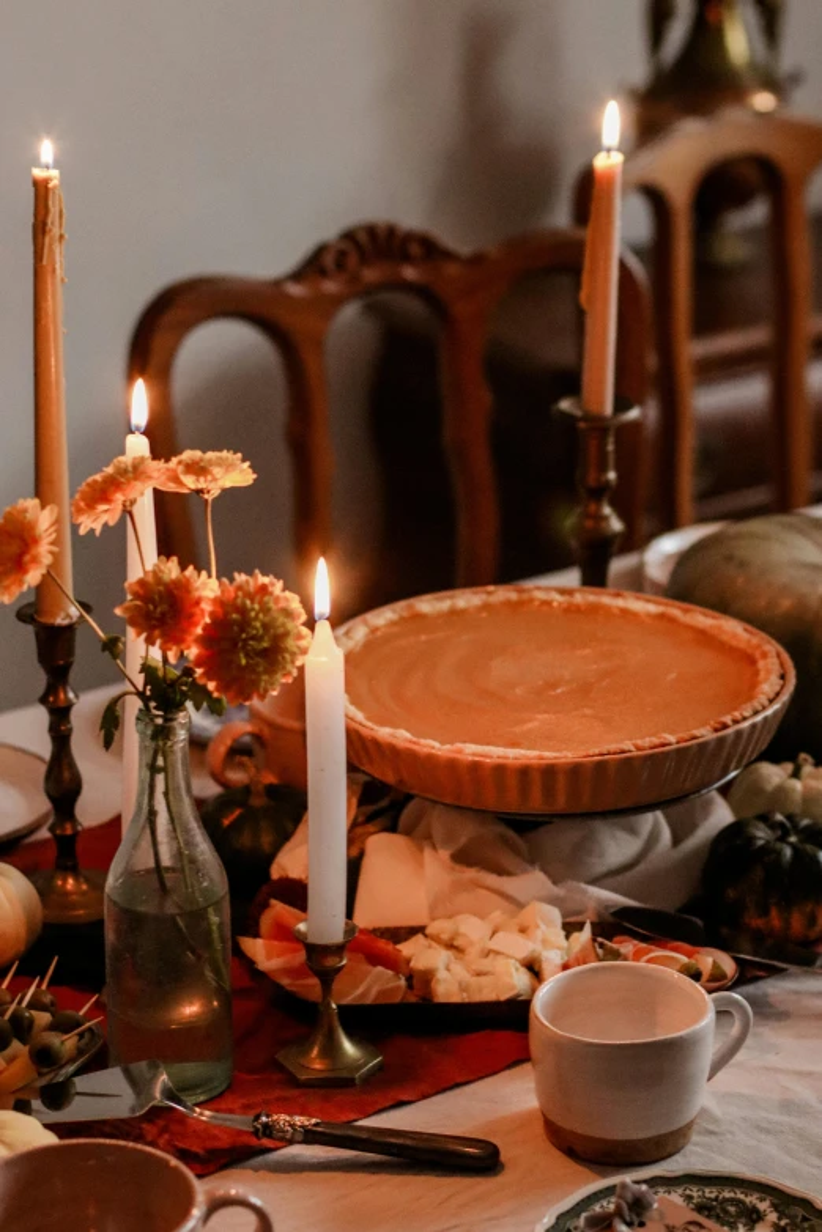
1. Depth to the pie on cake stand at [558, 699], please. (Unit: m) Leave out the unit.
1.6
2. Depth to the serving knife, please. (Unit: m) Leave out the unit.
1.3
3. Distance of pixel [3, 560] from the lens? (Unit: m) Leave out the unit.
1.3
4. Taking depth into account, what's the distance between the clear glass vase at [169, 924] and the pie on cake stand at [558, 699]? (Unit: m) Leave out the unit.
0.3
